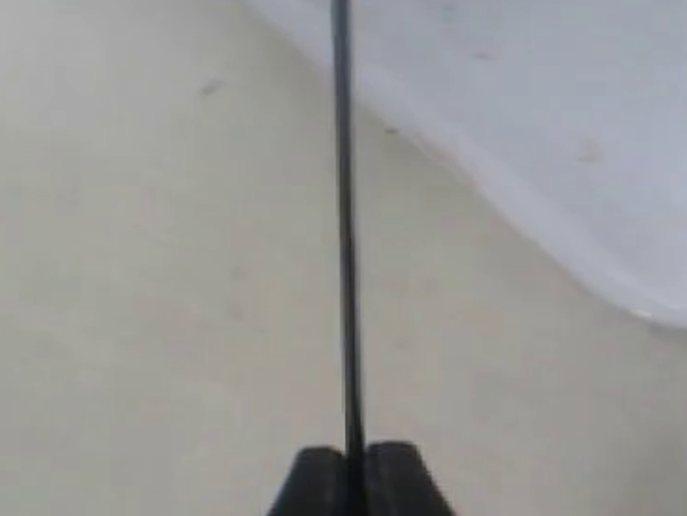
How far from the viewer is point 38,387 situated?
20.1cm

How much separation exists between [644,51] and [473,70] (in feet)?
0.099

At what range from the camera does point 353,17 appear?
176 millimetres

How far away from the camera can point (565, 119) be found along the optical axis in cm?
17.0

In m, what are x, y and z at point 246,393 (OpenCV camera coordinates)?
(-0.020, 0.028, 0.191)

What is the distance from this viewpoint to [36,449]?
0.666ft

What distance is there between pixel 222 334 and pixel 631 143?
0.088 metres

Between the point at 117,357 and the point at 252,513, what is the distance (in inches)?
1.71

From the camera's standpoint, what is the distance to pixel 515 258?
0.176 m

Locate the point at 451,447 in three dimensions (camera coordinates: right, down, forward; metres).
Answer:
(0.021, 0.038, 0.183)

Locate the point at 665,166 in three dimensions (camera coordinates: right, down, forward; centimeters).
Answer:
(5.8, -1.7, 16.8)

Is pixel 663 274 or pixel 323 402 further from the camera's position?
pixel 323 402

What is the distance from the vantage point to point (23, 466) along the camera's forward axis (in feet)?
0.670

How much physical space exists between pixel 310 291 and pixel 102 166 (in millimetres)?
51

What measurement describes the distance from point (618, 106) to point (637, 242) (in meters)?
0.025

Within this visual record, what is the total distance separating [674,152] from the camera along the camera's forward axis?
16.7 centimetres

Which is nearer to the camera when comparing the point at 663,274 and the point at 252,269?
the point at 663,274

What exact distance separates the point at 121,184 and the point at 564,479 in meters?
0.107

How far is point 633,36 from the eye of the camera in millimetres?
166

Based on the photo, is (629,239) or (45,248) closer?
(629,239)

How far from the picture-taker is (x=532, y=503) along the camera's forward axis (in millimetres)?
180
